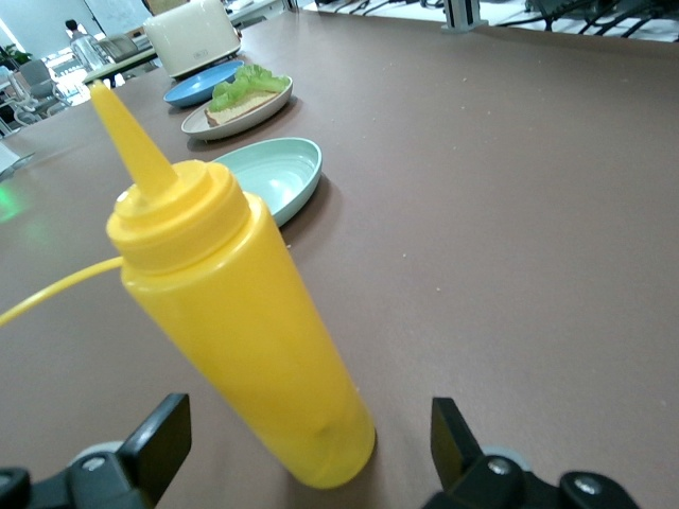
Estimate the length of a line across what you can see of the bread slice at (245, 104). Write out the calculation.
Physical size ≈ 12.5 cm
Opposite edges: (207, 118), (278, 93)
Apparent size = sqrt((278 - 207)^2 + (118 - 93)^2) = 75 px
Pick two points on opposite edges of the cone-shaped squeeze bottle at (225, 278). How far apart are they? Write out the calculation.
Physical size ≈ 4.4 cm
Opposite edges: (166, 332), (278, 232)
Apparent size = sqrt((278 - 166)^2 + (332 - 232)^2) = 150 px
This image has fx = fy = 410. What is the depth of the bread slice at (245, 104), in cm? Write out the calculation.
Distance from the camera = focal length * physical size / apparent size = 410 * 12.5 / 75 = 68.3 cm
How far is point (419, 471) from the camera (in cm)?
18.2
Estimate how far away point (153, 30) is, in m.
1.122
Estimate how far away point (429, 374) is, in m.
0.216
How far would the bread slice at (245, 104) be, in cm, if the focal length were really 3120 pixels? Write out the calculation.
Distance from the camera = focal length * physical size / apparent size = 3120 * 12.5 / 75 = 520.0 cm
